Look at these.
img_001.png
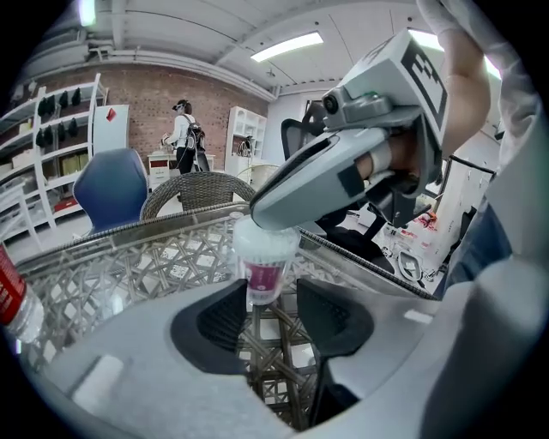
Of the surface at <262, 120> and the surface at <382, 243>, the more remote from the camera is the surface at <262, 120>.
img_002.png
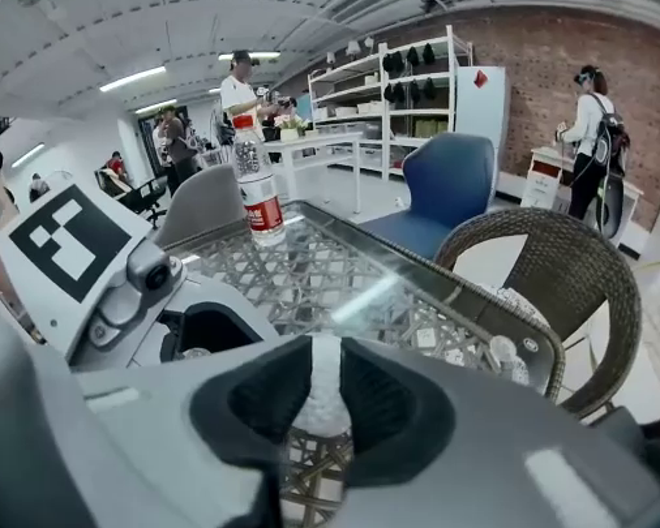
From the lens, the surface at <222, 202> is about 0.54m away.
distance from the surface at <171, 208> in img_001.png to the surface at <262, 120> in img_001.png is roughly 3.15m
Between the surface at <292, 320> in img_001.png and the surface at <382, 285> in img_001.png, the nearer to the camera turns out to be the surface at <292, 320> in img_001.png.
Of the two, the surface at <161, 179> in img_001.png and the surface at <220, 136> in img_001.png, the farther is the surface at <220, 136> in img_001.png.
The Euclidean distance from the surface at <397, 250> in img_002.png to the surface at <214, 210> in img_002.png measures 0.53m.
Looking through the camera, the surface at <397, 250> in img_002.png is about 0.33m away.
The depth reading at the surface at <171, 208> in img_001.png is 1.62m.
